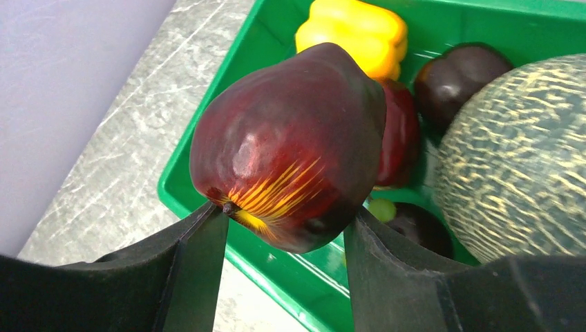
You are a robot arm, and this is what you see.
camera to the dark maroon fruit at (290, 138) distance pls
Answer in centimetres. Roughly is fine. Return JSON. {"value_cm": 10}
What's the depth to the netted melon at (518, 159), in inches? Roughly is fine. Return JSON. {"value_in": 5}
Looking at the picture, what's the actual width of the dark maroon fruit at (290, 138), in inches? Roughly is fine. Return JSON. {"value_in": 3}
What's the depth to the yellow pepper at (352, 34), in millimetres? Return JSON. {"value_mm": 223}
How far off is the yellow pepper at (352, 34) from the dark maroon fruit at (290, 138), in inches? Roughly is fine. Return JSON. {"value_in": 6}
